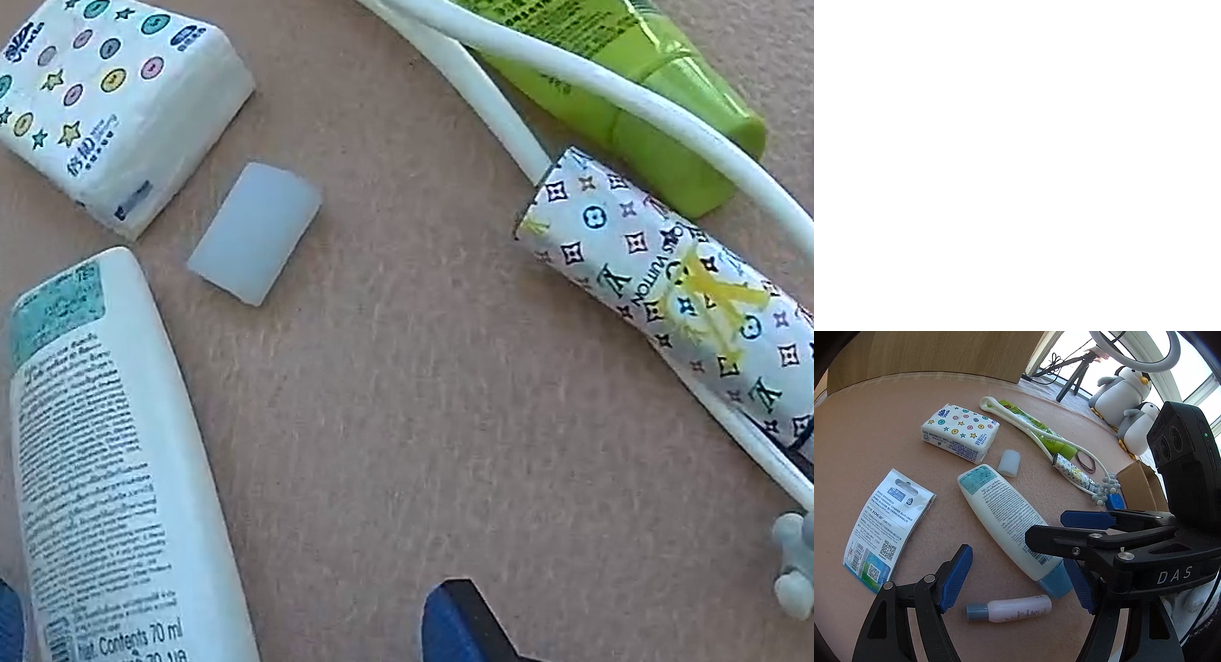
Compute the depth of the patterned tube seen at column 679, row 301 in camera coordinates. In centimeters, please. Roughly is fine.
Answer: 13 cm
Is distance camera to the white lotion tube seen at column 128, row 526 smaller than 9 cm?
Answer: no
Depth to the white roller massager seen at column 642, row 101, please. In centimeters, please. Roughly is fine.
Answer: 11 cm
